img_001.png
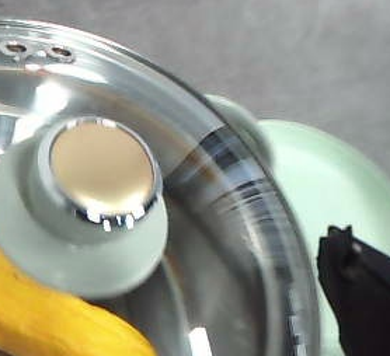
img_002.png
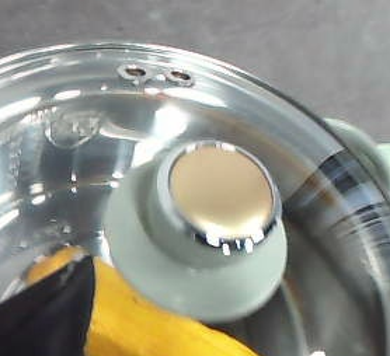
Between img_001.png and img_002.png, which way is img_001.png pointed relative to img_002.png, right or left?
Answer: right
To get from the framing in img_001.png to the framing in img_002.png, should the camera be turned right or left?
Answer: left
